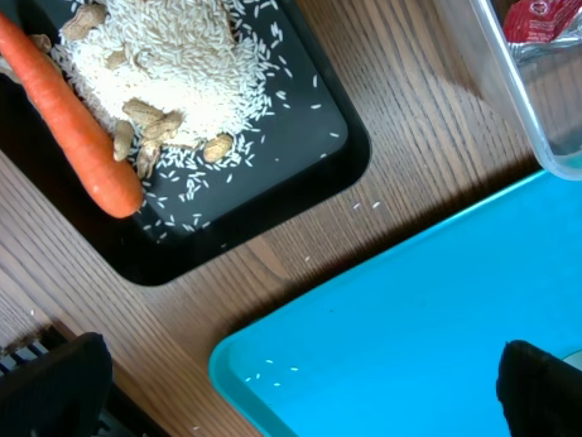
Are my fingertips within 50 cm of the orange carrot at <109, 178>?
1. No
2. Yes
=> 2
If I wanted my jaws lined up with the teal tray at <563, 267>, how far would I slide sideways?
1. right: 19.8 cm
2. left: 19.8 cm
=> 1
distance gripper fingertips→the black tray at <308, 163>?
1. 9.0 cm
2. 4.2 cm
3. 19.4 cm
=> 3
